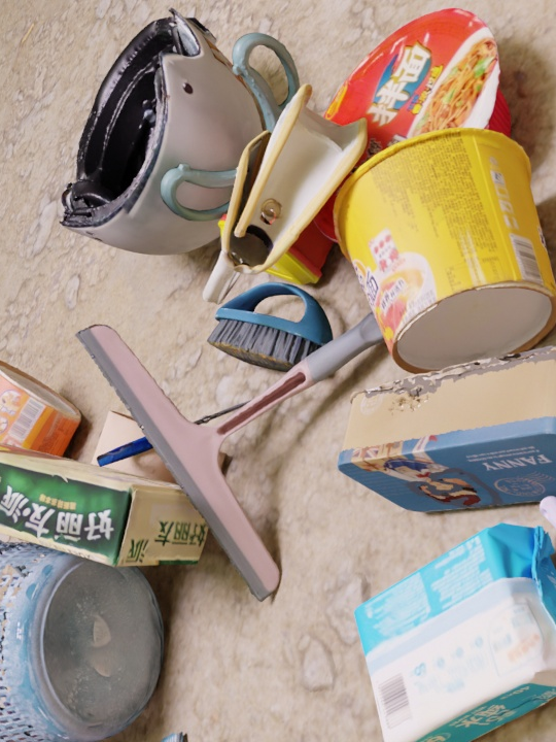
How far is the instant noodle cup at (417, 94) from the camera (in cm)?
72.4
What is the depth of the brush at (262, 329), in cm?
79.6
